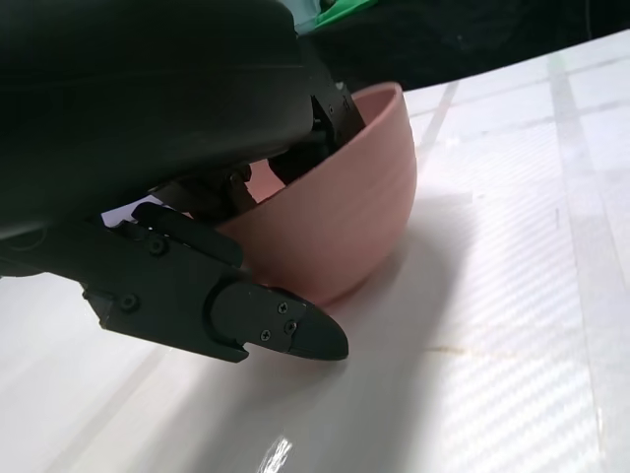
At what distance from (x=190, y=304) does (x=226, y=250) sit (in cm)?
1.7

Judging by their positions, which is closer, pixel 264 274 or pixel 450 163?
pixel 264 274

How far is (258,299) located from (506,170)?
0.17 metres

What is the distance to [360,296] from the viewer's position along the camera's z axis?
17.2 cm

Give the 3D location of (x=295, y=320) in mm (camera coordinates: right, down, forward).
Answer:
(-7, 24, 113)

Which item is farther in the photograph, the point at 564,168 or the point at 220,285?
the point at 564,168

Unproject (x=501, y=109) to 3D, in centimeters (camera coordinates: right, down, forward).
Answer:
(13.9, -9.7, 29.7)

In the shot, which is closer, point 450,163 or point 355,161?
point 355,161

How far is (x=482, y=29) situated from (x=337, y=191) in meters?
0.66

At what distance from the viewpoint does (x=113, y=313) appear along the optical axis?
0.08m

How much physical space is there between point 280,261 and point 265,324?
0.02 meters

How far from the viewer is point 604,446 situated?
0.09 m

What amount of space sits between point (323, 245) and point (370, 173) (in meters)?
0.03

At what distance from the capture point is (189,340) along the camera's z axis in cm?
9.1

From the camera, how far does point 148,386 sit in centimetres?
17.4

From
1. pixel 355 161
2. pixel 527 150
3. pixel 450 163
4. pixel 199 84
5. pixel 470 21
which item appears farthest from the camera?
pixel 470 21

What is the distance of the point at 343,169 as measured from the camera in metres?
0.12

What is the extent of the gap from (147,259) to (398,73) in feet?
2.48

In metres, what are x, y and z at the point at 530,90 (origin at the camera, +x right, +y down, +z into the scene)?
(0.167, -0.117, 0.309)

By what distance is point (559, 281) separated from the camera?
0.440ft

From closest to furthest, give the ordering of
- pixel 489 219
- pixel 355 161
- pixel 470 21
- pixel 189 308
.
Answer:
pixel 189 308, pixel 355 161, pixel 489 219, pixel 470 21

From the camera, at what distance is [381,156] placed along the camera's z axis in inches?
4.95

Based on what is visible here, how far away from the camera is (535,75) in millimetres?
337
